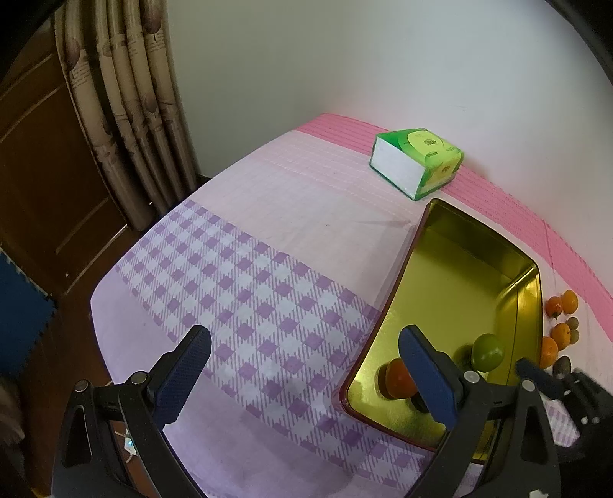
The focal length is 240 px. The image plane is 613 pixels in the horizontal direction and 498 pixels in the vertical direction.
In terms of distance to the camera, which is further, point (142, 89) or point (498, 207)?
point (142, 89)

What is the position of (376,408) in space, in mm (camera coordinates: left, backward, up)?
(-57, -156, -118)

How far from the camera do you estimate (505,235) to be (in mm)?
276

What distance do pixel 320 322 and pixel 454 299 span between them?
0.146 meters

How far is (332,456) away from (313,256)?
0.611ft

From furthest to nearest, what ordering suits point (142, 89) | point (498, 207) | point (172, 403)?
point (142, 89), point (498, 207), point (172, 403)

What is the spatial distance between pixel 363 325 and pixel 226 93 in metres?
0.764

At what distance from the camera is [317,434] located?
0.145m

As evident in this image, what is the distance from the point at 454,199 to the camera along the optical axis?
31.5cm

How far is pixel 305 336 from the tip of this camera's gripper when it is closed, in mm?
67

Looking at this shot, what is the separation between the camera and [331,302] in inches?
8.25

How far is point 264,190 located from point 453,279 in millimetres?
257

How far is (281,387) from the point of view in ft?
0.544

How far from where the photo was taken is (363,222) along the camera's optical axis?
0.883ft

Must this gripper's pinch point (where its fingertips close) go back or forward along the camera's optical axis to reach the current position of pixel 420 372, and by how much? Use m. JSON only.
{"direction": "back", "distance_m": 0.048}

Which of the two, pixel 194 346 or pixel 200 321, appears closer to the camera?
pixel 194 346

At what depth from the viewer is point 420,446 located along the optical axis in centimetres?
10.2

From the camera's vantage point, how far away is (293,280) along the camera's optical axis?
22.2cm

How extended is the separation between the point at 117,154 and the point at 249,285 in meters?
0.864

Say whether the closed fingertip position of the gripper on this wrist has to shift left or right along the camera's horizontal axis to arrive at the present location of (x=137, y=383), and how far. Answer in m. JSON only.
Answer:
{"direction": "left", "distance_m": 0.058}

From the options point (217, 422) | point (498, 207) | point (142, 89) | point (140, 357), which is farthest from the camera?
point (142, 89)

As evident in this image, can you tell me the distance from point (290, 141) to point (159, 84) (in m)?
0.721

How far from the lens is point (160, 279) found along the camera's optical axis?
0.218m

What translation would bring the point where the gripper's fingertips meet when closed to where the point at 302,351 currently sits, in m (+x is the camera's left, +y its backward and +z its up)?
(0.003, -0.053, -0.040)

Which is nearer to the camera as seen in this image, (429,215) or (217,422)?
(217,422)

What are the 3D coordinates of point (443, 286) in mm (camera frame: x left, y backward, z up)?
(-147, -221, -28)

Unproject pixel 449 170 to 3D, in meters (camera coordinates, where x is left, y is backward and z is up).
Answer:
(-0.226, -0.302, 0.141)
